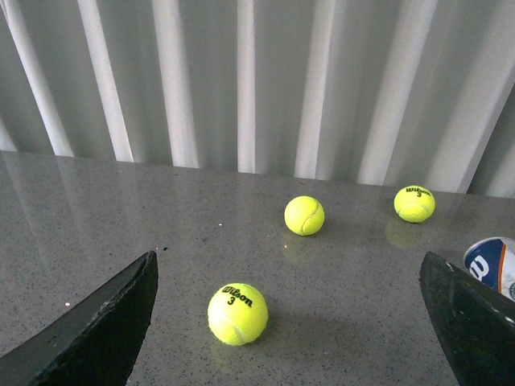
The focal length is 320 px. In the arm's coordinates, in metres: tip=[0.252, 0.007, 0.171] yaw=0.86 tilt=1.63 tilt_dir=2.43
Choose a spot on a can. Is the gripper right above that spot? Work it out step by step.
Can: at (488, 260)
Going straight down, the gripper lands: below the image
Error right in the image ≈ 0.263 m
Error up in the image ≈ 0.214 m
Image right, in the arm's axes = (cos(yaw), sin(yaw)) = (cos(0.86), sin(0.86)) = (0.652, 0.758)
Image up, in the arm's axes = (-sin(yaw), cos(yaw)) = (-0.758, 0.652)
Move = error right × image right + error up × image up = 0.263 × (0.652, 0.758) + 0.214 × (-0.758, 0.652) = (0.009, 0.339) m
Goal = tip + move = (0.252, 0.007) + (0.009, 0.339) = (0.261, 0.346) m
Distance to move = √(0.009² + 0.339²) = 0.339 m
Lined up (within 0.02 m)? 0.339 ≥ 0.02, so no
